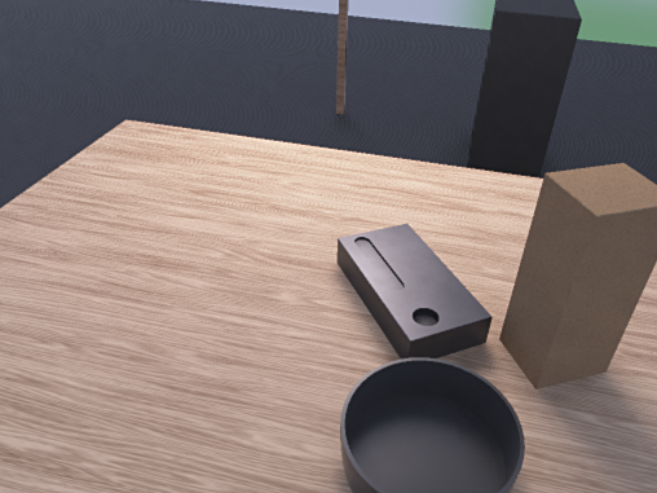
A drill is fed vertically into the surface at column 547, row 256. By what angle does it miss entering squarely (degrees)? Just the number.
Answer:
90
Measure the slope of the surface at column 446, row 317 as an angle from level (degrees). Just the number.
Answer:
0
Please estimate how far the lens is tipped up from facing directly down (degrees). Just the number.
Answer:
54
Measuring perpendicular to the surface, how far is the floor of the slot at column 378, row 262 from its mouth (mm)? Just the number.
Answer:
4
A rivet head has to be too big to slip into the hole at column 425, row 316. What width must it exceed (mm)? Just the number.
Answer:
27
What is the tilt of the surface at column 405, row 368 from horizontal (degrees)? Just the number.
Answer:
87
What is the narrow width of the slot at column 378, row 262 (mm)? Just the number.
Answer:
19
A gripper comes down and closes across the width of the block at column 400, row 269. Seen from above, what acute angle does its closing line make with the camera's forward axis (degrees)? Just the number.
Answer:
68
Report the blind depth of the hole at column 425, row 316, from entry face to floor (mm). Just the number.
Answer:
10
